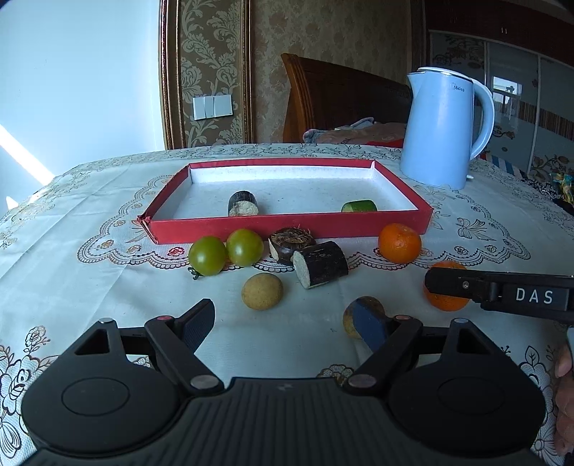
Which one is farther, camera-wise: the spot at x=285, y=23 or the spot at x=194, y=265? spot at x=285, y=23
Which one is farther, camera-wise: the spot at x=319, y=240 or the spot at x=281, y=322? spot at x=319, y=240
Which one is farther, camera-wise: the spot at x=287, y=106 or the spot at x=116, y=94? spot at x=287, y=106
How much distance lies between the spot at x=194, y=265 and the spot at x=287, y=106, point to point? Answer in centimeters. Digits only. 122.0
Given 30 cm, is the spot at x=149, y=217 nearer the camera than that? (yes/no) yes
